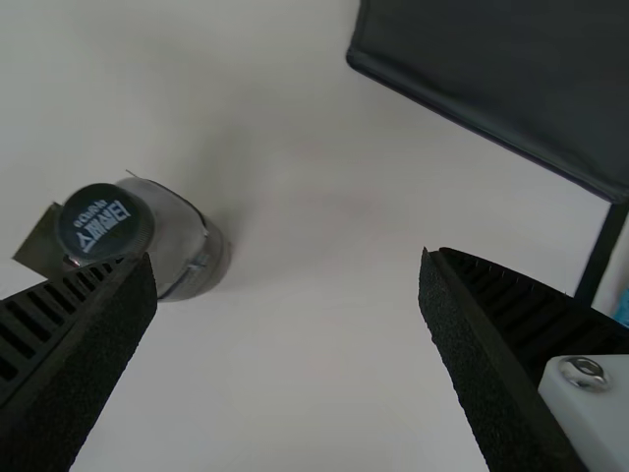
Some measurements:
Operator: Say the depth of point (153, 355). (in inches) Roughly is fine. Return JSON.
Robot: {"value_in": 13}
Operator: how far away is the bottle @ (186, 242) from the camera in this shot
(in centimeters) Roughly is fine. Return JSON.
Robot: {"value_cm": 22}
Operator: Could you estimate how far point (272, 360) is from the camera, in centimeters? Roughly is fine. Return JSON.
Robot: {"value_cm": 33}
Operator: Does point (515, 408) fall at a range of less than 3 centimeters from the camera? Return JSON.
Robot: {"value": false}
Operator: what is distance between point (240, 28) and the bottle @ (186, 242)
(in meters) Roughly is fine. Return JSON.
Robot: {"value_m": 0.26}
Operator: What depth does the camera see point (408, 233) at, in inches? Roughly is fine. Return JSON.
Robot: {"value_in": 14}
